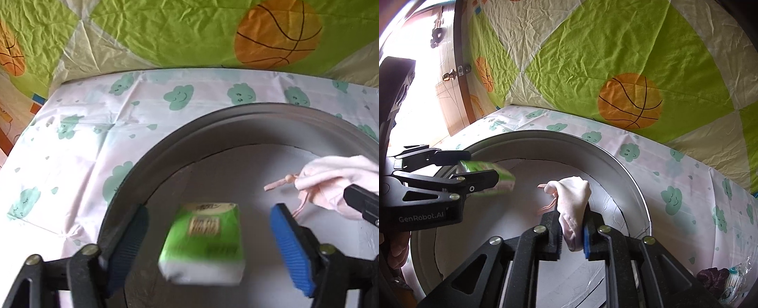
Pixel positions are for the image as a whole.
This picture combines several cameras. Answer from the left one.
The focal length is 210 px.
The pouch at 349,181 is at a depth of 119 millimetres.
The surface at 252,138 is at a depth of 221 millimetres.
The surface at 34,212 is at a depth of 204 millimetres.
